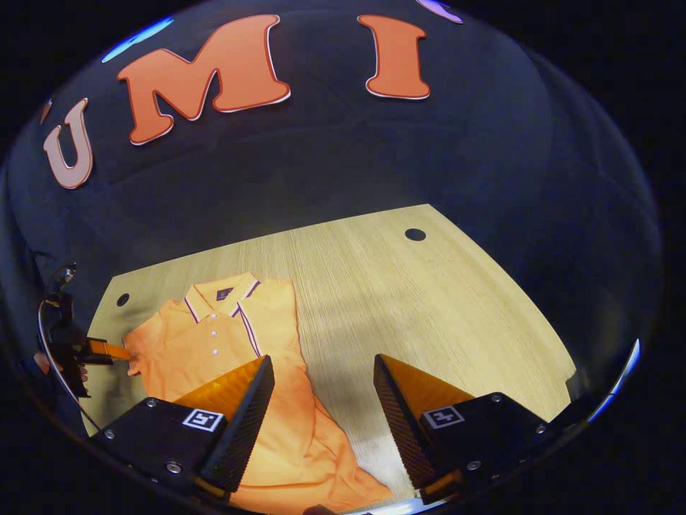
Question: Which object lies further away from the lens, the spot at [339, 109] or the spot at [449, 381]?
Answer: The spot at [339, 109].

Question: Locate an orange short-sleeved polo shirt and estimate the distance from the camera (cm).
Answer: [230, 351], 31 cm

Question: Distance of the pale wooden table at pixel [430, 307] from the lens, in cm?
Answer: 38 cm.

Question: Note to self: check how much farther the spot at [282, 212] is from the camera than the spot at [391, 353]. Use cm.
Answer: 24 cm.

